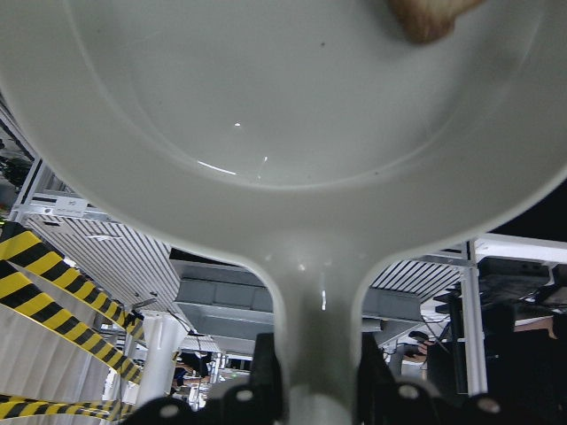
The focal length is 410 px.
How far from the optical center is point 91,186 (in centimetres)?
14.1

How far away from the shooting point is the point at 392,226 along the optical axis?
0.157 m

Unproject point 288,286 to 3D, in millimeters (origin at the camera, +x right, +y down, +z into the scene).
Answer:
(1, 25, 140)

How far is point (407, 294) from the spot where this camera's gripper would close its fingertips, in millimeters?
1206

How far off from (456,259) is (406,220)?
98.3 cm

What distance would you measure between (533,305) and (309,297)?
4.728 ft

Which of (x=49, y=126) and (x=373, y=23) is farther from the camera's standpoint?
(x=373, y=23)

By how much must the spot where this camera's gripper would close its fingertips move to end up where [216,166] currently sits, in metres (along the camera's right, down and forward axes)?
(-0.044, -0.079, 0.034)

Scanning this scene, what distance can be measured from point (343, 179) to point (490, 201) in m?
0.066

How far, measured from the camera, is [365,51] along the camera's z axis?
0.597ft

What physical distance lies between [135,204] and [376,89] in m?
0.115

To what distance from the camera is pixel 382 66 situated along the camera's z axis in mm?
184

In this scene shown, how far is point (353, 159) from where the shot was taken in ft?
0.631

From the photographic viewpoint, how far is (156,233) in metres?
0.142

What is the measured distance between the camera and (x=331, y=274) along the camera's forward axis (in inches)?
5.67

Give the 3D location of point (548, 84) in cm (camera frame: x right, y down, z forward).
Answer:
(10.2, -4.9, 15.8)

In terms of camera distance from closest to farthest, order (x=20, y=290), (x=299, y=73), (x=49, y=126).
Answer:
(x=49, y=126) → (x=299, y=73) → (x=20, y=290)

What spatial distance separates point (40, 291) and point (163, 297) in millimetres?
573

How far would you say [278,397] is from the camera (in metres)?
0.127

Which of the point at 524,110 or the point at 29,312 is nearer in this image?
the point at 524,110

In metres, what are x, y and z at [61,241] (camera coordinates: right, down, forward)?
(-0.655, 0.084, 1.204)

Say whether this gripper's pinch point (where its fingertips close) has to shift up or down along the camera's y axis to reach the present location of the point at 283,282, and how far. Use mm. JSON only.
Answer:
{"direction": "up", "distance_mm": 34}

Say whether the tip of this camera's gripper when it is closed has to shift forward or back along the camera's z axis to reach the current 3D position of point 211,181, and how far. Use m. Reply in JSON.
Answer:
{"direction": "forward", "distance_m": 0.029}

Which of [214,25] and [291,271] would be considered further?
[214,25]

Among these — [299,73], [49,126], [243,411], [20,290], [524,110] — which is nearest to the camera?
[243,411]

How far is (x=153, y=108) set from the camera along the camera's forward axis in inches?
7.37

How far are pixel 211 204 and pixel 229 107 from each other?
0.048 metres
